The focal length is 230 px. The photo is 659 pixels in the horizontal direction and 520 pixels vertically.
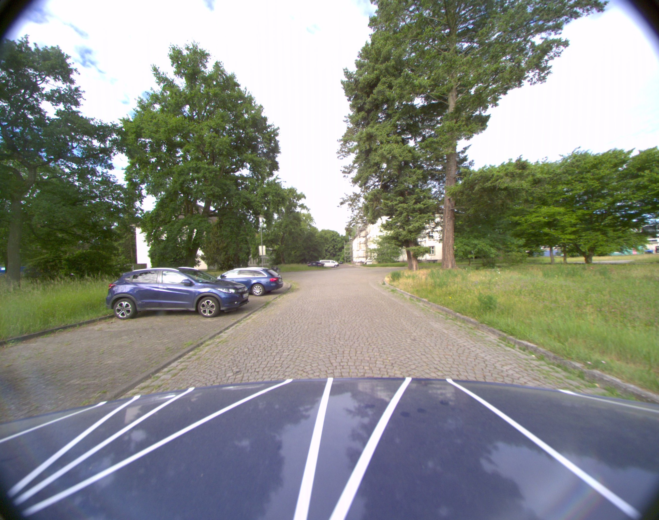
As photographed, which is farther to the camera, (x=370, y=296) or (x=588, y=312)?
(x=370, y=296)

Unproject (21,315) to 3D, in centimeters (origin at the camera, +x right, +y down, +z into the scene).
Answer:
(-810, 140, 606)

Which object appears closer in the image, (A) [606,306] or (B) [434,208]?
(A) [606,306]

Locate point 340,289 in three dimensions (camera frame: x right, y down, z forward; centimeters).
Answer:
(58, 159, 1368)

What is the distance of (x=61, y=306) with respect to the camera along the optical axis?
708 cm

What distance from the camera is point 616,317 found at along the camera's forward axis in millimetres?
4455

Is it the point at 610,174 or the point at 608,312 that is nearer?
the point at 608,312

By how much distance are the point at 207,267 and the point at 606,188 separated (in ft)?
209

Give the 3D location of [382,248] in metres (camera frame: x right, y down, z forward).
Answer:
(10.25, -2.91, 46.39)

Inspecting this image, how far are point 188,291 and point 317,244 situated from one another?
69588mm

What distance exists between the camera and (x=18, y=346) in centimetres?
524

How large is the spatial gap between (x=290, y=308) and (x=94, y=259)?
89.2ft

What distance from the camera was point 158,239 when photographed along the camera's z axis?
99.5 ft

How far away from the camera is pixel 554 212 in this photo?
822 inches

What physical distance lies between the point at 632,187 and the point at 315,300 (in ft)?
98.7

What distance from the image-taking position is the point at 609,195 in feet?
70.8

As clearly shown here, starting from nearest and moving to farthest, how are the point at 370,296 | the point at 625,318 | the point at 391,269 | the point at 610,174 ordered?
1. the point at 625,318
2. the point at 370,296
3. the point at 610,174
4. the point at 391,269

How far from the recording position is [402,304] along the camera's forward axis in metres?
8.83

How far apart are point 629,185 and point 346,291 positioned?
80.6 feet

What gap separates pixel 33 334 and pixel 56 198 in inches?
660

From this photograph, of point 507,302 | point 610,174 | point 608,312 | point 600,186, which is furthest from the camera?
point 600,186

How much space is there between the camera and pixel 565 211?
22193 millimetres

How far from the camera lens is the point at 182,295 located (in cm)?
708
